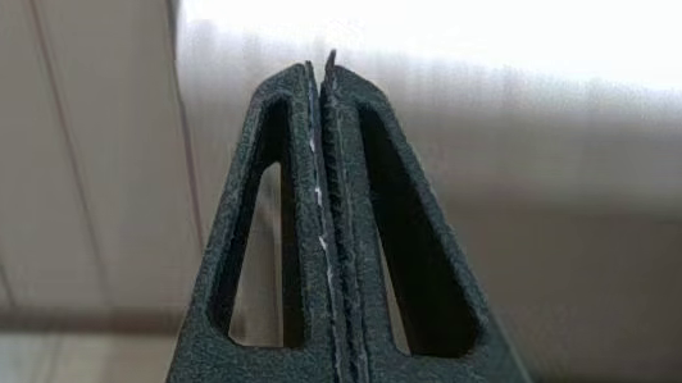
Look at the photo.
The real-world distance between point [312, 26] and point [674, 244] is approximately 68.2 cm.
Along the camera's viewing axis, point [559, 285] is 92.8 cm out.
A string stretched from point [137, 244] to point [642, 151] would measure 78.6 cm.
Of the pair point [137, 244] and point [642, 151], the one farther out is point [137, 244].
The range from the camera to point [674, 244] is 87.1 cm.
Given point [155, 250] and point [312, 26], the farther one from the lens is point [155, 250].
